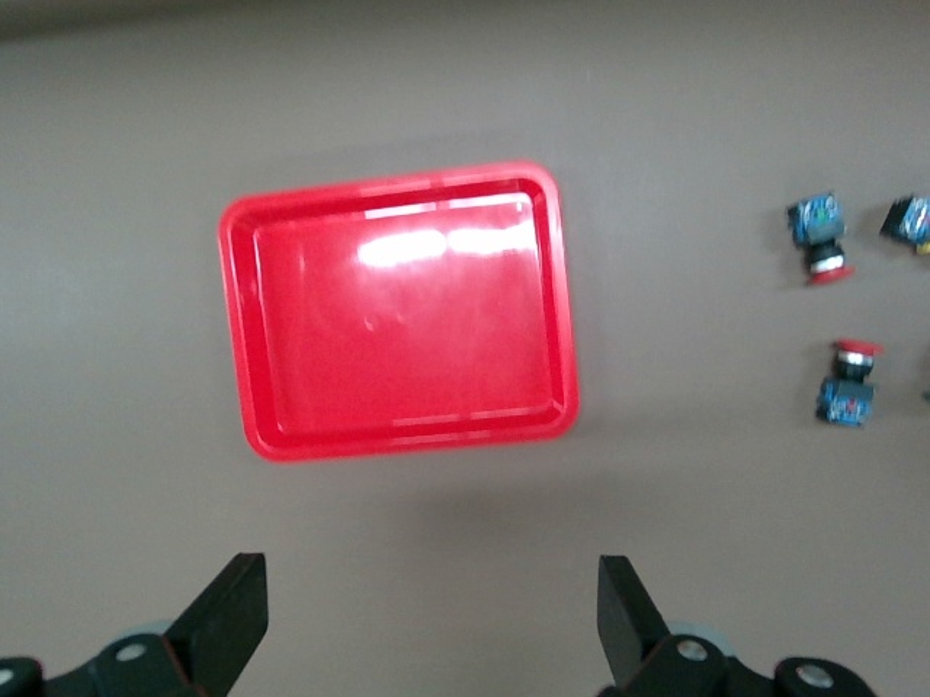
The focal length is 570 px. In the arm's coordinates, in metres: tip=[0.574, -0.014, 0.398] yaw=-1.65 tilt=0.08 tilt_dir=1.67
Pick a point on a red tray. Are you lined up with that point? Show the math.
Red tray: at (398, 314)
Where the gripper would land: (493, 375)
Gap right in the image ~ -0.094 m
Gap up in the image ~ 0.063 m
Image right, in the arm's axes = (cos(yaw), sin(yaw)) = (cos(-1.65), sin(-1.65)) = (-0.079, -0.997)
Image up, in the arm's axes = (-sin(yaw), cos(yaw)) = (0.997, -0.079)
Move = gap right * image right + gap up * image up = -0.094 * (-0.079, -0.997) + 0.063 * (0.997, -0.079) = (0.070, 0.089) m
Target = tip + move = (0.574, -0.014) + (0.070, 0.089) = (0.644, 0.075) m
Length of the move = sqrt(0.070**2 + 0.089**2) = 0.113 m
Lined up (within 0.02 m)? 0.113 >= 0.02, so no
